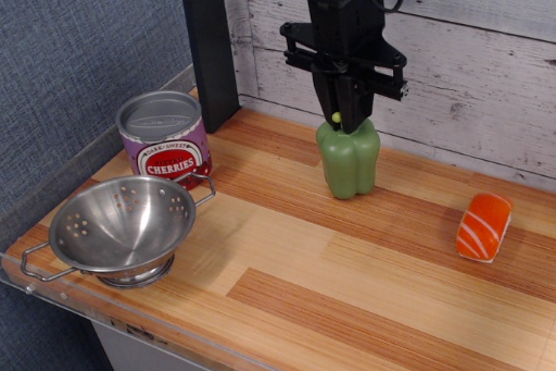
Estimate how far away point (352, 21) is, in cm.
42.3
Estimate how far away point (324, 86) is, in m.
0.464
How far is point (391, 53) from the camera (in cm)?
42.9
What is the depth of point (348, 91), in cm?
45.2
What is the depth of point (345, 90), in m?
0.452
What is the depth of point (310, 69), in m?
0.476
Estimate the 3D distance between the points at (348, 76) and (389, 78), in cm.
2.8
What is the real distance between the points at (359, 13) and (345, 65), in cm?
4.1
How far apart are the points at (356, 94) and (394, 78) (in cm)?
3.1
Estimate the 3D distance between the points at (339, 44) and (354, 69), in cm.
2.2
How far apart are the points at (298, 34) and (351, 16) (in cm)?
5.3
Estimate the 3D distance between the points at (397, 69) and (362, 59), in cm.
2.5
